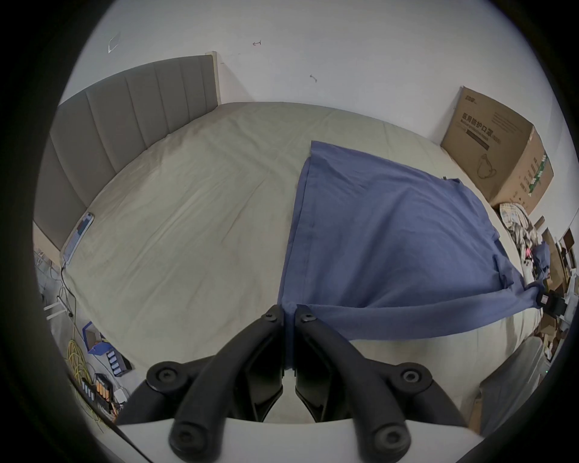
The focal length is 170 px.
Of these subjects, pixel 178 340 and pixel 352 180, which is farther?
pixel 352 180

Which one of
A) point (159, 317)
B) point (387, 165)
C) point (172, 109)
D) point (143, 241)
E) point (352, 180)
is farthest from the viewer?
point (172, 109)

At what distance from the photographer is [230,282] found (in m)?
0.194

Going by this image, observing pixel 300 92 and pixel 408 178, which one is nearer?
pixel 408 178

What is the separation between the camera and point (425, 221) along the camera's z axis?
0.255m

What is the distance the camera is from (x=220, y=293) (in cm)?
18.4

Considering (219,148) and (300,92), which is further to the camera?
(300,92)

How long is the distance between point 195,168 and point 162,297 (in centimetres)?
29.4

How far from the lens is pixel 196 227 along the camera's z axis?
241 mm

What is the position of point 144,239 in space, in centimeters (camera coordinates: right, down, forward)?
(-24.6, 1.2, 22.2)

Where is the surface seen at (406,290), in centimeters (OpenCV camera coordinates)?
(14.4, 7.2, 17.1)

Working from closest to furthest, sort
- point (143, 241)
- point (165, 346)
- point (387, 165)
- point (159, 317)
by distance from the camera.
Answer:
point (165, 346) → point (159, 317) → point (143, 241) → point (387, 165)

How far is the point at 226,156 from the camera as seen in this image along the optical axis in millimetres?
373

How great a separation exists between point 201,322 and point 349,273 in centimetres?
18.4

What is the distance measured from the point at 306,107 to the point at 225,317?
97.4 centimetres

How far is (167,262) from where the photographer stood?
0.661 feet

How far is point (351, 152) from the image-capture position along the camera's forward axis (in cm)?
38.7

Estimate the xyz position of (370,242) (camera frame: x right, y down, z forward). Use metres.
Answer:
(0.114, 0.015, 0.225)

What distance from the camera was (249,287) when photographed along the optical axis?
19.1cm

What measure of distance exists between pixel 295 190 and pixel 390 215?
173mm

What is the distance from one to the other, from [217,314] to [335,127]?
26.42 inches

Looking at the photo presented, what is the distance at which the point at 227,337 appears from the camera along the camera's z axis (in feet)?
0.505

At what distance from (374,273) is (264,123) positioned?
0.595 meters
